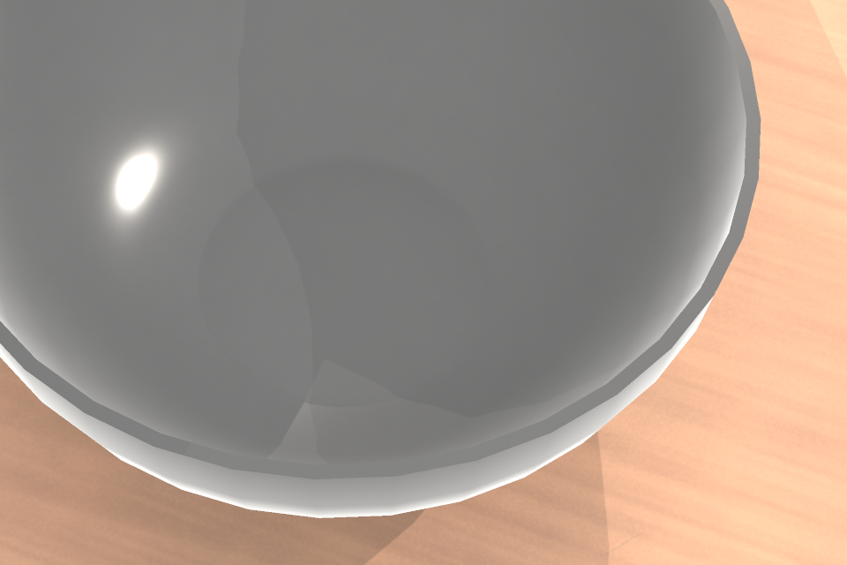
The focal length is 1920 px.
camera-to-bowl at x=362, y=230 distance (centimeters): 46.6
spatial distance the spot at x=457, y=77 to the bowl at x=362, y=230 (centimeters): 4.6
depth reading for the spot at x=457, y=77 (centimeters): 47.7
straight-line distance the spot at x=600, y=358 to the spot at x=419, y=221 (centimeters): 6.7
